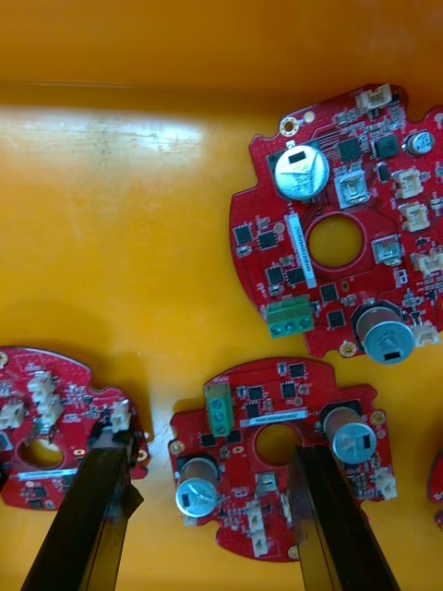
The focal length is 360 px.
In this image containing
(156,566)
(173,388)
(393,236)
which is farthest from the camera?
(156,566)

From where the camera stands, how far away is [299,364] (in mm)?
147

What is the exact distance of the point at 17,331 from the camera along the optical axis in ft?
0.481

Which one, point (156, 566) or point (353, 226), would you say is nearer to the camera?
point (353, 226)

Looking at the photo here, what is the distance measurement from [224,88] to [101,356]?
0.366 ft

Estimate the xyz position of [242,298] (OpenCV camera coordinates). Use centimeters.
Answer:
(1.2, 0.5, 14.2)

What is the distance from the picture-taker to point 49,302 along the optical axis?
0.144 m

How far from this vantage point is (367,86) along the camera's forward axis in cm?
11.2

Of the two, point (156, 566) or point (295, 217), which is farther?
point (156, 566)

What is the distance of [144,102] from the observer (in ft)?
0.409

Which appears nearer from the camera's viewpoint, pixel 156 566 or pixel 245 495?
pixel 245 495

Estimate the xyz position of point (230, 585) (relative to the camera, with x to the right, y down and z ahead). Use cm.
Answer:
(0.9, 15.1, 18.0)

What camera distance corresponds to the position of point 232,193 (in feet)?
0.432

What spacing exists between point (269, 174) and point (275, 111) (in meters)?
0.021

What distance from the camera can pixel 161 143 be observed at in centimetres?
12.8

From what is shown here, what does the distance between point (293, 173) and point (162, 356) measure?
0.285ft

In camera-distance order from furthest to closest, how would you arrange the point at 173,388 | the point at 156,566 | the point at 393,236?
the point at 156,566 > the point at 173,388 > the point at 393,236

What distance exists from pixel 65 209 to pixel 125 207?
2.3 cm

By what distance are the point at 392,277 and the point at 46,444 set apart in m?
0.156

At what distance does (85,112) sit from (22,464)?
146mm

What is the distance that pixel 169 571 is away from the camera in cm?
17.9

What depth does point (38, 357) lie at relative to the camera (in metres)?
0.133

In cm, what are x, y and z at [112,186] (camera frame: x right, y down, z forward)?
(-3.7, -3.7, 13.2)
